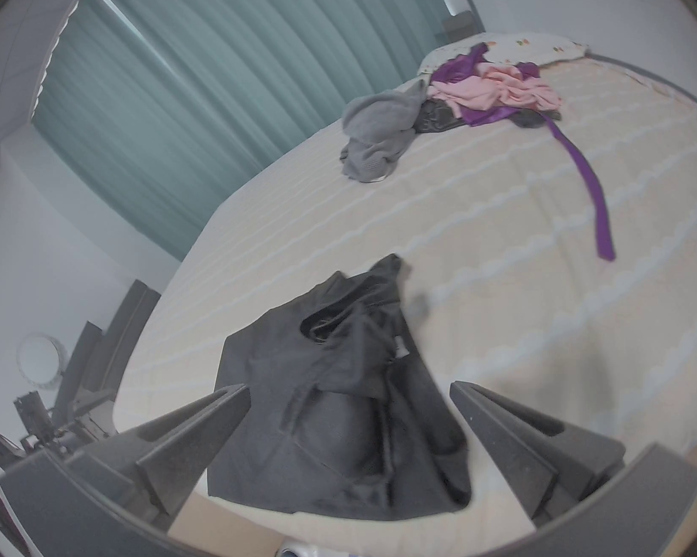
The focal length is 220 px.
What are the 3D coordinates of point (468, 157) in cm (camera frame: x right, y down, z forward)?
(18.3, -18.5, 28.5)

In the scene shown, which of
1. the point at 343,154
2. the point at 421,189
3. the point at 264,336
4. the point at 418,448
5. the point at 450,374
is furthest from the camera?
the point at 343,154

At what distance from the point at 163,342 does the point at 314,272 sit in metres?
0.56

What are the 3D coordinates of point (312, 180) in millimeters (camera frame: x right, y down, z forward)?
(-97, -265, 561)

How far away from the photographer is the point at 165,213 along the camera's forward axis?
1.70m

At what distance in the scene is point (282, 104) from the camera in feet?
3.91

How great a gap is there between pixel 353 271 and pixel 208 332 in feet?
1.07

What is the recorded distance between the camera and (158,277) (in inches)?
75.44

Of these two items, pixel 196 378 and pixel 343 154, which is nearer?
pixel 196 378

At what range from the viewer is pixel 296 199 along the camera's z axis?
53.7cm

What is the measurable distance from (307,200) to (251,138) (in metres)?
1.34

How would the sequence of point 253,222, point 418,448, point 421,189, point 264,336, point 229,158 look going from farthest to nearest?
point 229,158
point 253,222
point 421,189
point 264,336
point 418,448

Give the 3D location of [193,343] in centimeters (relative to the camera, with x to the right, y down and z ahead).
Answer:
(-33.1, 13.8, 39.8)

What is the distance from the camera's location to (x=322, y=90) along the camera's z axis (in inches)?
45.21

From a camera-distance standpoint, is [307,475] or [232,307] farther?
[232,307]

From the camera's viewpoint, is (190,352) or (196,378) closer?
(196,378)

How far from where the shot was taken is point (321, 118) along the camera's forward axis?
1.29 m

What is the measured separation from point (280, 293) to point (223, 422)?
267mm

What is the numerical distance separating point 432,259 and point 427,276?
0.067 ft

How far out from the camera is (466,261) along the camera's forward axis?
0.646ft

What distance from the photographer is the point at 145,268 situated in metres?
1.80

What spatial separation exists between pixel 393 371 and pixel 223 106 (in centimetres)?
180.5

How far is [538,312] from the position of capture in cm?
13.7
